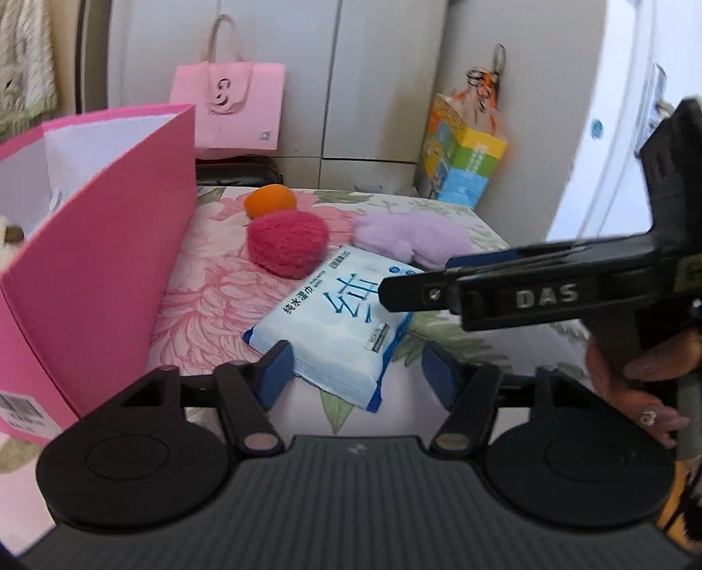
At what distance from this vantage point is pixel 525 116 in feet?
1.89

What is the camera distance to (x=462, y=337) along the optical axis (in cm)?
21.5

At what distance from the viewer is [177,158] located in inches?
8.63

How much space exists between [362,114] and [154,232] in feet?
3.00

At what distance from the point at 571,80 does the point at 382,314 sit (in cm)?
58.8

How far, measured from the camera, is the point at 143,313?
6.14 inches

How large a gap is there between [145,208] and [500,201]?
2.292ft

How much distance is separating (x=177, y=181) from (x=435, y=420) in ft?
0.82

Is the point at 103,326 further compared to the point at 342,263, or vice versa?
the point at 342,263

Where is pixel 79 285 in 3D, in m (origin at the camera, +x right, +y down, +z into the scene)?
(-0.099, 0.005, 0.086)

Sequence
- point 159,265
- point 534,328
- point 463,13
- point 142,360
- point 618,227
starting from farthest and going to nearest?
point 463,13
point 618,227
point 534,328
point 159,265
point 142,360

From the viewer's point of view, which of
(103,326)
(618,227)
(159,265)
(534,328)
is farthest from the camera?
(618,227)

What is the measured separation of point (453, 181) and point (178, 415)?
732 millimetres

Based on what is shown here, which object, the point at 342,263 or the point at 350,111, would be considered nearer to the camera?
the point at 342,263

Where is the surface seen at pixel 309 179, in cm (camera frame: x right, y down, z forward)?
(-14.8, -29.8, 103.7)

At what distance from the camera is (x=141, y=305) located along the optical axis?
0.15 metres

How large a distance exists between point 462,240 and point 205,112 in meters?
0.76

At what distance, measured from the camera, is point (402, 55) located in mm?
857

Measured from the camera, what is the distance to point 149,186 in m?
0.16

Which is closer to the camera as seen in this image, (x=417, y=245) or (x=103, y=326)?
(x=103, y=326)

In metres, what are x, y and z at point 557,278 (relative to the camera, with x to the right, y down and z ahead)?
(0.066, 0.003, 0.093)

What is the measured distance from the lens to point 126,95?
68.7cm

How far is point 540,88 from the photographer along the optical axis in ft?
1.70
